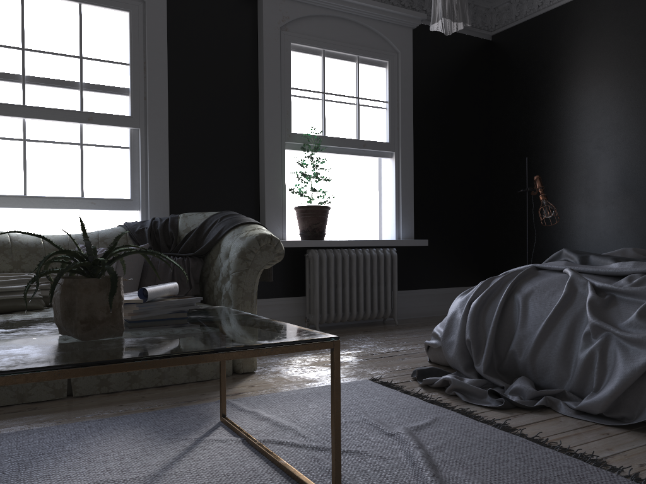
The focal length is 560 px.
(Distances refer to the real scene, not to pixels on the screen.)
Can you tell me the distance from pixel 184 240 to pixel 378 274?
2.35 meters

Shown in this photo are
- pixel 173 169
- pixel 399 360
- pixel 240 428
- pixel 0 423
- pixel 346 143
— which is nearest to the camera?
pixel 240 428

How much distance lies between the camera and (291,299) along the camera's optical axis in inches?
227

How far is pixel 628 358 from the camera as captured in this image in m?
2.64

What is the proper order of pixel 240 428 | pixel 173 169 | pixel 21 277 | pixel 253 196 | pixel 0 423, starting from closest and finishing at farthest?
pixel 240 428, pixel 0 423, pixel 21 277, pixel 173 169, pixel 253 196

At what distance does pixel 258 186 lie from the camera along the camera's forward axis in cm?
558

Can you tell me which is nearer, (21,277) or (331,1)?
(21,277)

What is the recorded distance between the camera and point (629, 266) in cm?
327

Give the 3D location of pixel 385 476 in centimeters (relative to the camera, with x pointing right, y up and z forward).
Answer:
(23, -82, 204)

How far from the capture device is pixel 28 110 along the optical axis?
4479 mm

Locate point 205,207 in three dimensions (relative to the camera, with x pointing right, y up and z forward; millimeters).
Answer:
(-1117, 439, 5311)

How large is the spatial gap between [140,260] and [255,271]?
2.91 feet

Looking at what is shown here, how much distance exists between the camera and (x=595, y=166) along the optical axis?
5.93 meters

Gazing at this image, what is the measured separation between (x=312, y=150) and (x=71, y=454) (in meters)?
3.85

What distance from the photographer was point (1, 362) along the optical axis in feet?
4.63

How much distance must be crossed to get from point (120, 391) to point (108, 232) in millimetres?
1485

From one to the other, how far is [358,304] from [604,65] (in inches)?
140

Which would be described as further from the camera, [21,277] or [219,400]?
[21,277]

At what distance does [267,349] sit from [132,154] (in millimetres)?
3797

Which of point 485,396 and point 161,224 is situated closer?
point 485,396

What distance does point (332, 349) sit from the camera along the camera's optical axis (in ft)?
5.80

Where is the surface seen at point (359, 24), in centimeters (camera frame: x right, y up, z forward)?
(39, 248, 605)

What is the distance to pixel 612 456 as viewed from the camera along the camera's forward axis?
2233 millimetres
